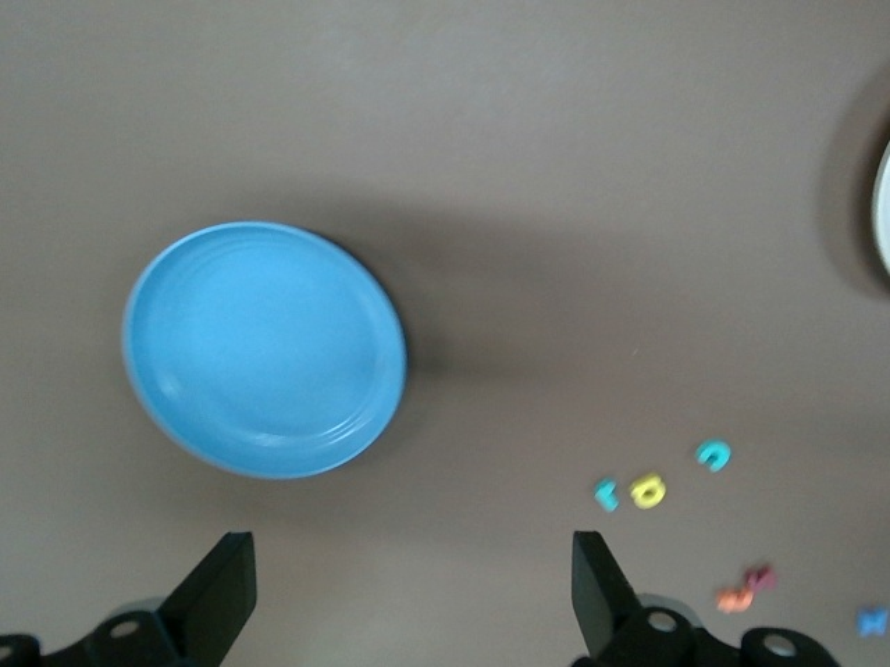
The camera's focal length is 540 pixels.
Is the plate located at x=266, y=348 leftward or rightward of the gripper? Left
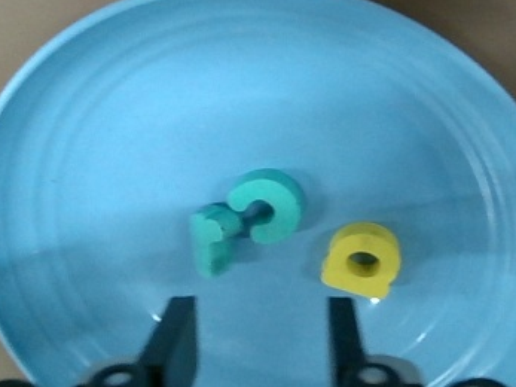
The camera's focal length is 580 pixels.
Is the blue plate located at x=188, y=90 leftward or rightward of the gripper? Left
